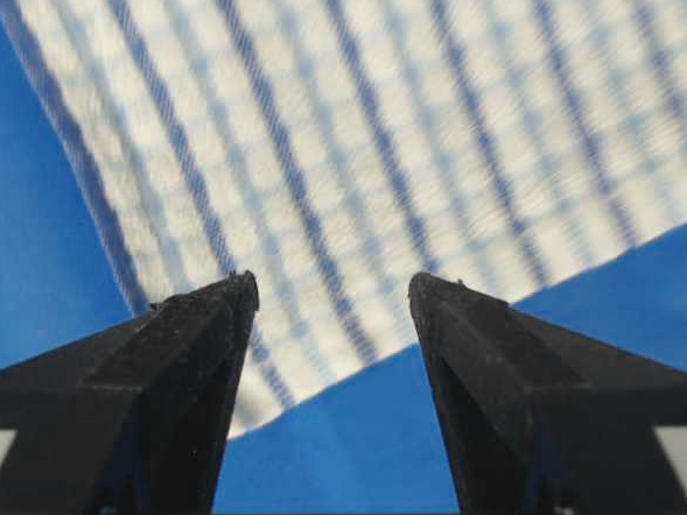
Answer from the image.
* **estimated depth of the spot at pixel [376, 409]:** 24.6 centimetres
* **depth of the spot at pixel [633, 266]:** 24.0 centimetres
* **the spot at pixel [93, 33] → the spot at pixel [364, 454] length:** 15.7 centimetres
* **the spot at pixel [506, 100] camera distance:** 22.7 centimetres
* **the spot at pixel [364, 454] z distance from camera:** 24.8 centimetres
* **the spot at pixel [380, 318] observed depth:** 23.7 centimetres
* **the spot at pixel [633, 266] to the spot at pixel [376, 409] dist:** 9.5 centimetres
